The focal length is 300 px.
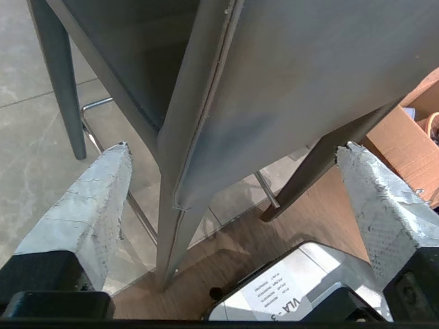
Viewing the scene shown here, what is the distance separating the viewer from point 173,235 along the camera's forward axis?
319 mm

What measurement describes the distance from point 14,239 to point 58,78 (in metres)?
0.40

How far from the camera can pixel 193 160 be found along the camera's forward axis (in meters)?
0.19

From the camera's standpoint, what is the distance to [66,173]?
76.5 cm

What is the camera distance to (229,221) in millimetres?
832

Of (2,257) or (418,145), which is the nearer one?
(2,257)

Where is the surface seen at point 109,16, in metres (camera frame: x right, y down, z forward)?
(-0.107, -0.144, 0.284)

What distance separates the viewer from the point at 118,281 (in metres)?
0.68

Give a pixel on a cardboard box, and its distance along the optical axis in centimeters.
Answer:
(421, 135), 86.2 centimeters

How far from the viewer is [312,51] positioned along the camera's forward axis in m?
0.15

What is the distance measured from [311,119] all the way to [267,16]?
0.15 meters

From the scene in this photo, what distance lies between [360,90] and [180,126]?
0.17m

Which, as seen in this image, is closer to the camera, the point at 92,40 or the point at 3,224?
the point at 92,40

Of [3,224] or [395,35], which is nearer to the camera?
[395,35]

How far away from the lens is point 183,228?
12.13 inches

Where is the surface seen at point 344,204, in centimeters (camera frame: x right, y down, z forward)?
(41.1, 13.0, 98.3)

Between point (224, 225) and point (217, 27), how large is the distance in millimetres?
742

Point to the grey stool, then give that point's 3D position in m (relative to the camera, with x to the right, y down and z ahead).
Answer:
(305, 68), at (0.046, -0.052, 0.163)

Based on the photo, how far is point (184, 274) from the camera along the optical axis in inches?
28.73
